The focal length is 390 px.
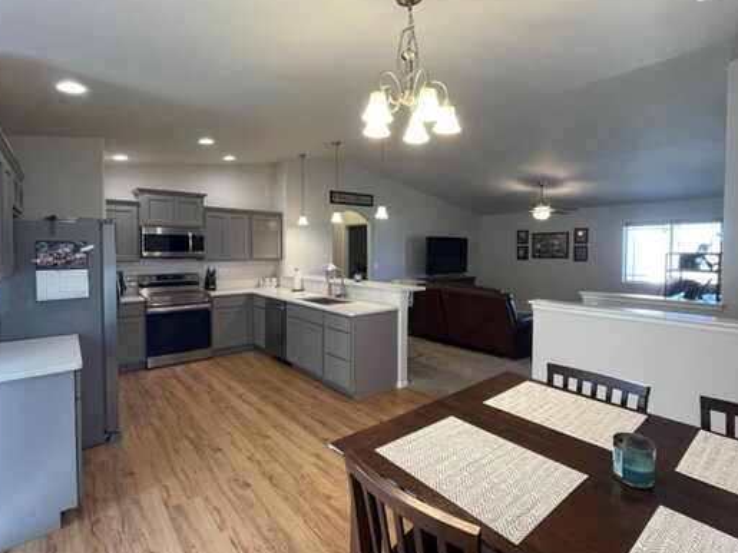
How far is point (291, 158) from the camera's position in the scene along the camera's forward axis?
588 cm

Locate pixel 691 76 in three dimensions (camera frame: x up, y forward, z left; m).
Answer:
(1.78, 3.26, -2.87)

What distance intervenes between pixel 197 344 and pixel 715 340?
16.7 ft

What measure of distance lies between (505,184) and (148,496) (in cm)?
675

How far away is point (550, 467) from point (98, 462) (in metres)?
3.00

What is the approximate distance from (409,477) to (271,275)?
212 inches

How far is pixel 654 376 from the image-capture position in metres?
2.45

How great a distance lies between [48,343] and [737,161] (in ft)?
15.9

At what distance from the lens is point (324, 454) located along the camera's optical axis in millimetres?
2860

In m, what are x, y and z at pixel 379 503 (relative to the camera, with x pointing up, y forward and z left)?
(-0.59, 1.03, -0.03)

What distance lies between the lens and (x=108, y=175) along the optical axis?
5.11 meters

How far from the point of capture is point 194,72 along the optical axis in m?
2.64

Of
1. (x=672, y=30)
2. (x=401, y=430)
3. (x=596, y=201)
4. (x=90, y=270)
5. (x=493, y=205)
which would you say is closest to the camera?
(x=401, y=430)

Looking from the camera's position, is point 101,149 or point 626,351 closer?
point 626,351

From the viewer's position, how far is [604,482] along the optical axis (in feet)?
3.73

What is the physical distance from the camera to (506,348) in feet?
16.9

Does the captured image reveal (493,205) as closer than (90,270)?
No

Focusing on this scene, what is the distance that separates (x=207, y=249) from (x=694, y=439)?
213 inches

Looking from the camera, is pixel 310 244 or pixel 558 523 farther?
pixel 310 244

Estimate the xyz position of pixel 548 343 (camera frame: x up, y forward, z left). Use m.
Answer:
(-0.52, 3.00, -1.41)

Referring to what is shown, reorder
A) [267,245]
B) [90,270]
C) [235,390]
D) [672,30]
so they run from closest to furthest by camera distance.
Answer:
[672,30], [90,270], [235,390], [267,245]

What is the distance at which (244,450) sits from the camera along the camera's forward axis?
295 cm

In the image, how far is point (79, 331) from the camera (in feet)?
9.60
